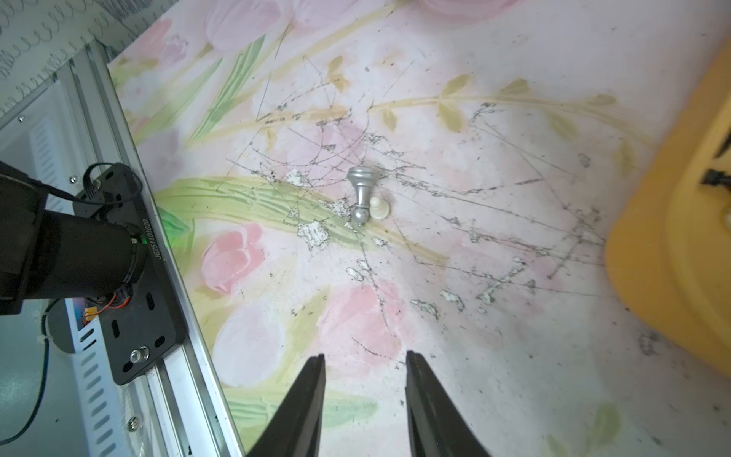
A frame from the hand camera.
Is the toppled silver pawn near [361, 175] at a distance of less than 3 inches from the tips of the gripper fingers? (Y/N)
N

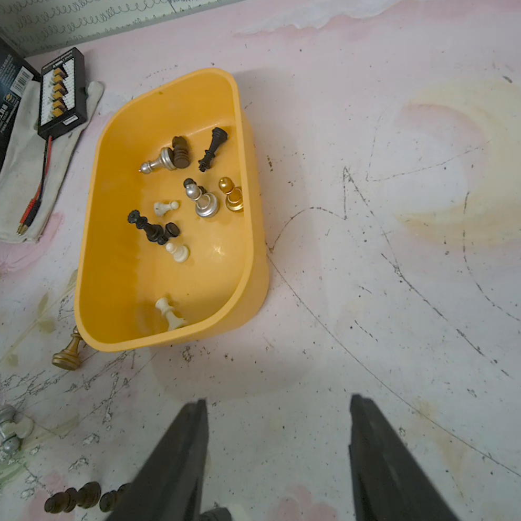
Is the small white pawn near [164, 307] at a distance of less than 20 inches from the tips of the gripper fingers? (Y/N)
Y

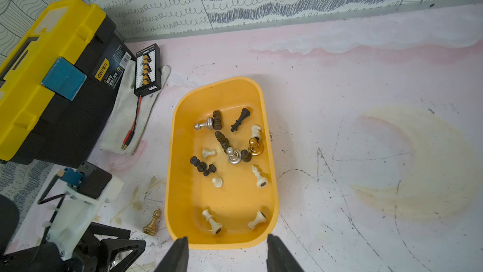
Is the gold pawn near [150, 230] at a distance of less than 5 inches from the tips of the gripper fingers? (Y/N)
N

